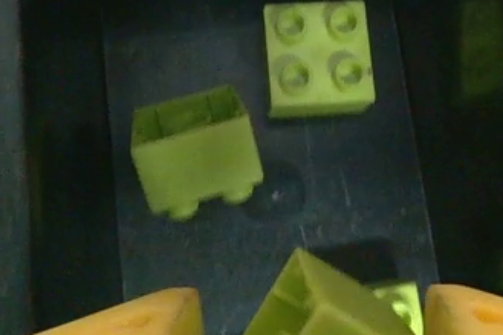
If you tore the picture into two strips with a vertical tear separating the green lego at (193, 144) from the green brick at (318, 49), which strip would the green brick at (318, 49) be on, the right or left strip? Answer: Right.
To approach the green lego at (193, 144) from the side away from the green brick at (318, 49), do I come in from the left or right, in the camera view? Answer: Left.
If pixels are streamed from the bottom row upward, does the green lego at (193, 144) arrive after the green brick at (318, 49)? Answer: No.
